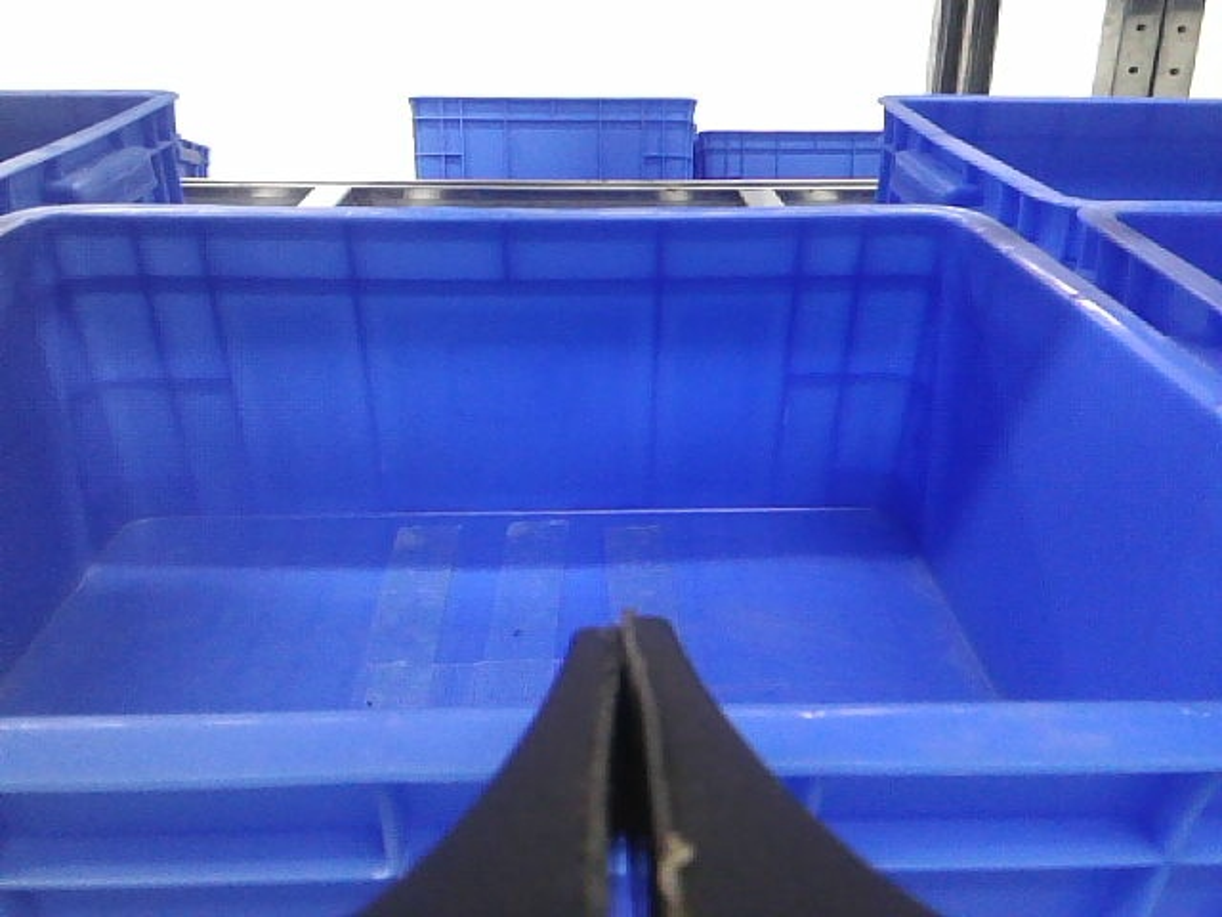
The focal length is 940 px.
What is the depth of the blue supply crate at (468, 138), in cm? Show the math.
Physical span ≈ 43.9 cm
Opposite edges: (415, 138), (694, 138)
Span in pixels = 694 - 415 = 279 px
Distance from the camera = focal length × physical span / span in pixels = 940 × 43.9 / 279 = 147.9 cm
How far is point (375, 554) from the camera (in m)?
0.458
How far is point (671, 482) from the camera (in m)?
0.485
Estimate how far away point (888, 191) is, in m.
0.702
